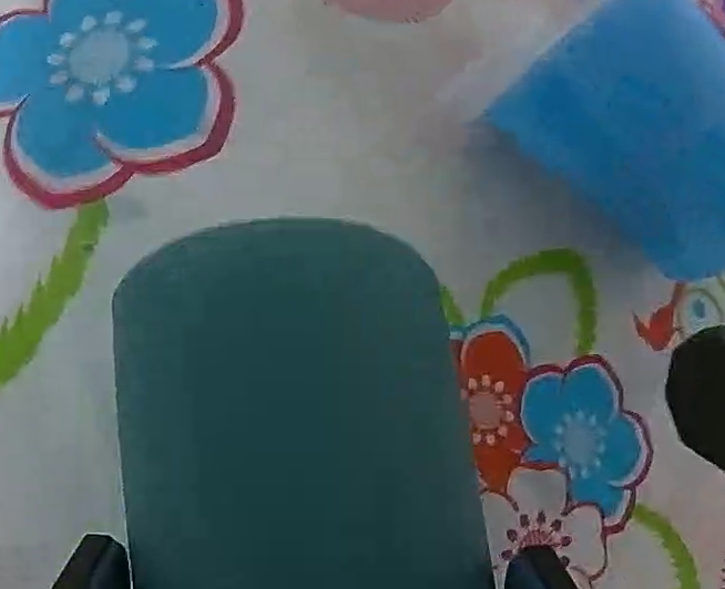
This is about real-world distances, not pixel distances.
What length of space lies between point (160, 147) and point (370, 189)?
57mm

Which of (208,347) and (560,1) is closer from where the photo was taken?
(208,347)

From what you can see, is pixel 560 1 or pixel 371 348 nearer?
pixel 371 348

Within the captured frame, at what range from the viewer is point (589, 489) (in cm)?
16.5

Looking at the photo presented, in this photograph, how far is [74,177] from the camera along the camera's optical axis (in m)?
0.165

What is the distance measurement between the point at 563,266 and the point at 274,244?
0.335 ft

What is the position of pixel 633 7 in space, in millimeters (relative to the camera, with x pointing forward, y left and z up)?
(135, -61, 65)

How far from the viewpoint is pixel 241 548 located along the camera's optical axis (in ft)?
0.312

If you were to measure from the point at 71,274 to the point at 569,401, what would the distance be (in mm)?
131

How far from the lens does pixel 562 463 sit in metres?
0.166

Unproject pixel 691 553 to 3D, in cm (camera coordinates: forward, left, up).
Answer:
(16.5, -9.4, -7.0)

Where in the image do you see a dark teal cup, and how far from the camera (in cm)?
[306,518], 9.6 cm

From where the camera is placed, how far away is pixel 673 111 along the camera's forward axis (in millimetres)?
142

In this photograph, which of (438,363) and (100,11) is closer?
(438,363)

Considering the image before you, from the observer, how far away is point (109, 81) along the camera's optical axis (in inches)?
6.96

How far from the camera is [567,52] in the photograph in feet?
0.461

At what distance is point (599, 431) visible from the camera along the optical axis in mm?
171

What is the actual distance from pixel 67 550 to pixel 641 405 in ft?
0.500
